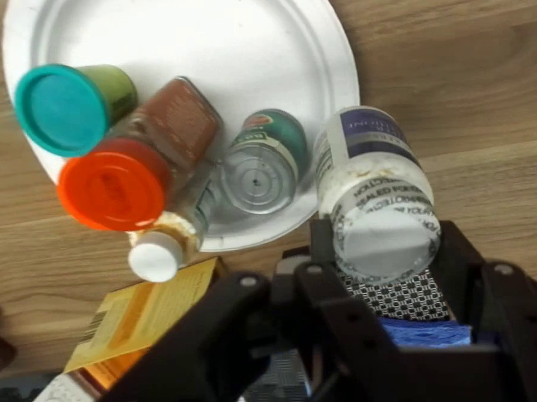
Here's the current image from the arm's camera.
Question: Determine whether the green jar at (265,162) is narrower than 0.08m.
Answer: yes

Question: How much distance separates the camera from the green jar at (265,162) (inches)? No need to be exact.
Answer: 10in

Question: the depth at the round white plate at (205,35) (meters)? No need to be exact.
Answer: 0.27m

